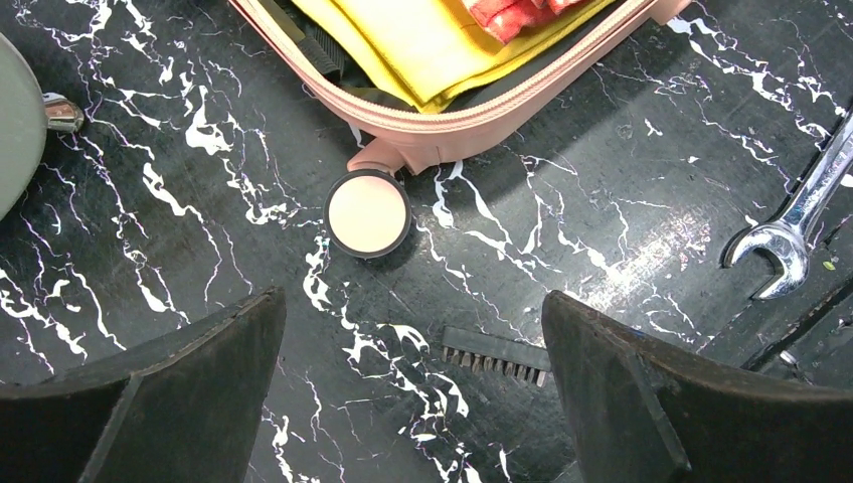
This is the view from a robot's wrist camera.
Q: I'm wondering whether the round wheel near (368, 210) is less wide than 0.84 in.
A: no
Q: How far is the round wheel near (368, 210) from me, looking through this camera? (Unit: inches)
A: It's about 10 in away.
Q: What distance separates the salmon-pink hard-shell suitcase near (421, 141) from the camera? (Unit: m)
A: That's 0.22 m.
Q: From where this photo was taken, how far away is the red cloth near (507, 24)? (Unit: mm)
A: Maybe 256 mm.
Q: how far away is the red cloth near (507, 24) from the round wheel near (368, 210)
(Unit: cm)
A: Estimated: 14 cm.
